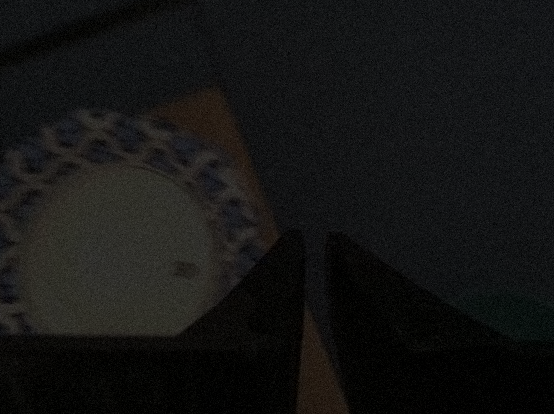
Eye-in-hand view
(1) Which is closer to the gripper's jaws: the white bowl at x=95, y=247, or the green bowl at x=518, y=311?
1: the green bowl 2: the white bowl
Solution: 2: the white bowl
